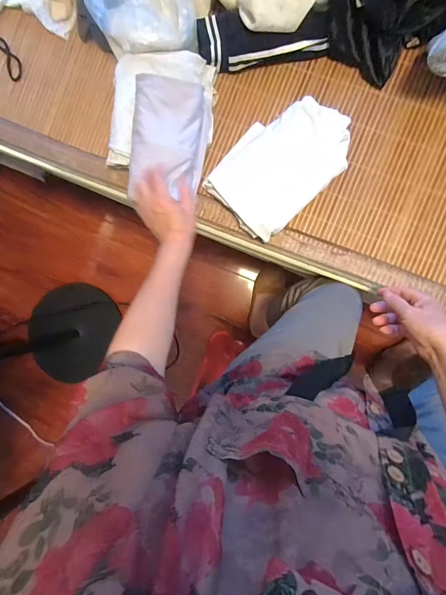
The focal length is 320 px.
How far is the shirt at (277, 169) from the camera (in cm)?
57.4
